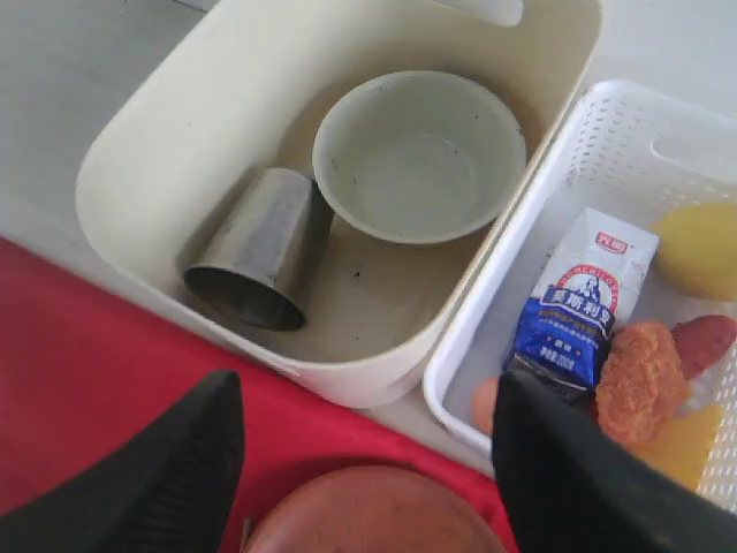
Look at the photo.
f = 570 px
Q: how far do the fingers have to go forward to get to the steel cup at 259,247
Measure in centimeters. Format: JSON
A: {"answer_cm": 20.0}
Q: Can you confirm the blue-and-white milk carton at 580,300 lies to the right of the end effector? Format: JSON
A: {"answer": true}
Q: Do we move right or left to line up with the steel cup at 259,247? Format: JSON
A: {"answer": "left"}
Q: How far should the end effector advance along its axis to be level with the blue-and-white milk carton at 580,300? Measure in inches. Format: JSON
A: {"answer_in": 6.8}
